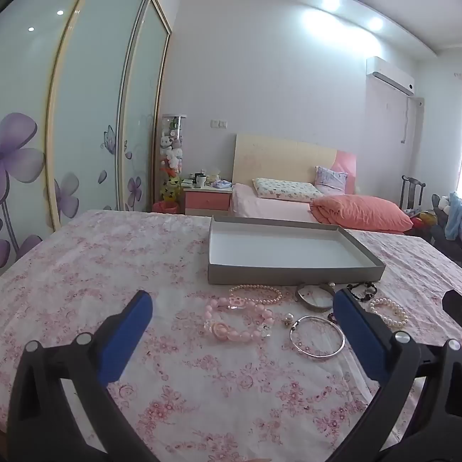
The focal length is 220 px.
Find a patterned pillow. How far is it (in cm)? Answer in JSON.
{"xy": [269, 188], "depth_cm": 198.2}
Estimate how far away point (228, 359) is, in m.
0.200
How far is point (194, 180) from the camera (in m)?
2.185
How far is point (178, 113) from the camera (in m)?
2.029
